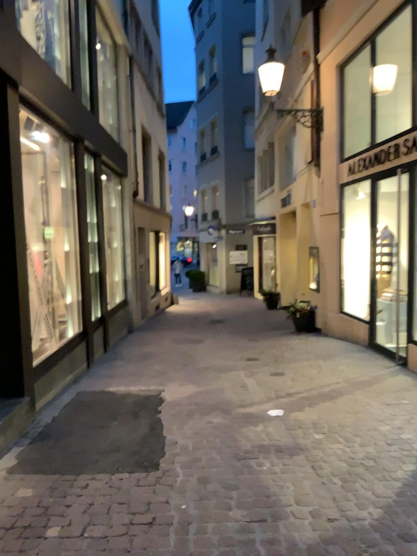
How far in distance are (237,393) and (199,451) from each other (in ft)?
4.92

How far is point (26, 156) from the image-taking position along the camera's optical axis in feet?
13.3

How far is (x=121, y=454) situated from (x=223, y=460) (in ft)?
2.46

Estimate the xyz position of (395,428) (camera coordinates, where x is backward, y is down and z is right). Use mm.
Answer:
(-3809, 1271, 1529)

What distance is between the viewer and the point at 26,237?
13.0 feet

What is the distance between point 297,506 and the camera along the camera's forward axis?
263 cm

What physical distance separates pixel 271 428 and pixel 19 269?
96.8 inches

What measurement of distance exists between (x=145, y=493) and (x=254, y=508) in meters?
0.65

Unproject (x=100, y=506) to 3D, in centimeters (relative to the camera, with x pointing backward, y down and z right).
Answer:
(-264, 132, -61)

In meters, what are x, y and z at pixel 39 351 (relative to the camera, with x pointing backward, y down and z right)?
(-4.48, 0.77, -1.61)

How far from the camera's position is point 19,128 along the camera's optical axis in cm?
385

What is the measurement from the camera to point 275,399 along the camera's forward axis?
181 inches

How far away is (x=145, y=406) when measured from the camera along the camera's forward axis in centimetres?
443

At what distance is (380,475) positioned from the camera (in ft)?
9.75

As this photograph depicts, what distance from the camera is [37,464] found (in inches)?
126

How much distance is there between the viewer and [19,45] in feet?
12.0
